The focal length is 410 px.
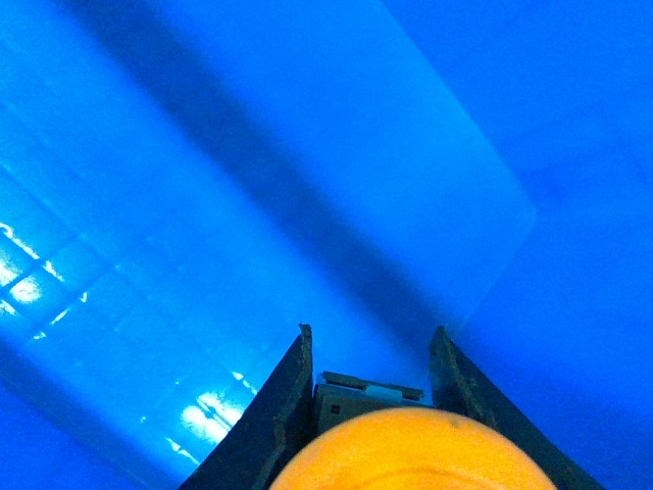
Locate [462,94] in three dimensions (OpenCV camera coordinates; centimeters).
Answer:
(8.4, -10.4, 26.4)

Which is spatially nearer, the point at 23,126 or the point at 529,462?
the point at 529,462

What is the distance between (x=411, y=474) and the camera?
0.184 ft

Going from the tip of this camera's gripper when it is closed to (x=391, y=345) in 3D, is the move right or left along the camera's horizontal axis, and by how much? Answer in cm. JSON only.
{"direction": "right", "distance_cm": 2.8}

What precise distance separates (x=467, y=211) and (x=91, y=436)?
259 mm

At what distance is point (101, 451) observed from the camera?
0.703 ft

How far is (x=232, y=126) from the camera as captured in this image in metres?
0.23

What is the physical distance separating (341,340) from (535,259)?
0.14 meters

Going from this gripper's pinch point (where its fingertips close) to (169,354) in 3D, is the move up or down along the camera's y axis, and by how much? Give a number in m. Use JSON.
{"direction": "down", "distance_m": 0.032}

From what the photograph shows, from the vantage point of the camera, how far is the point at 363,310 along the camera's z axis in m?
0.26

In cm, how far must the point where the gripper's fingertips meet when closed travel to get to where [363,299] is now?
15.6

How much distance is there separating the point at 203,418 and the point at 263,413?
0.18m

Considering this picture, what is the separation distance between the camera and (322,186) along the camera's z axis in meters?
0.25

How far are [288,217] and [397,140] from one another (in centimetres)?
8.7

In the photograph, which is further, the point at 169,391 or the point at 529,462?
the point at 169,391

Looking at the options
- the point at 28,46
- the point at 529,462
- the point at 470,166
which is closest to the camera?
the point at 529,462

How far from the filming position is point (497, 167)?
0.28 meters

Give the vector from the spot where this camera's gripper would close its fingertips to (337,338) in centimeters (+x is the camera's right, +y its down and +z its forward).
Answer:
(-0.7, 2.8, 14.8)

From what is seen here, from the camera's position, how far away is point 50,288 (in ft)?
0.68

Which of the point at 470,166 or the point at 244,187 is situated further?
the point at 470,166

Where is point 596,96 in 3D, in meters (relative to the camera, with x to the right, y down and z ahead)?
(0.126, -0.076, 0.194)

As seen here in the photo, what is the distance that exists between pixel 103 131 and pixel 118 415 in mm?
152

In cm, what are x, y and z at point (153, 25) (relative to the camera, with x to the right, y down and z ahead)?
(-9.6, -12.3, 21.7)

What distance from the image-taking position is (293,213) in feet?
0.80

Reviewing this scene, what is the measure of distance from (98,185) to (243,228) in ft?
0.26

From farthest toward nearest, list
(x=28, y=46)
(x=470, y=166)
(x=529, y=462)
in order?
(x=470, y=166), (x=28, y=46), (x=529, y=462)

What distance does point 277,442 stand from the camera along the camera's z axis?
0.07 metres
